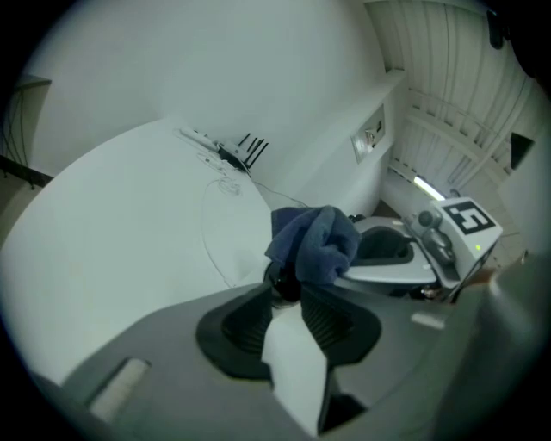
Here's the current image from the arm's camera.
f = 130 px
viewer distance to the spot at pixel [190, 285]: 5.4 inches
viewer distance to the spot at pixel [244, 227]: 12.9 inches
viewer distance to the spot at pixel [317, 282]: 3.3 inches
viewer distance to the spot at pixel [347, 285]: 3.5 inches
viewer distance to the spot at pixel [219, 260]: 7.9 inches
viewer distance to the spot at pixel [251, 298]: 3.1 inches
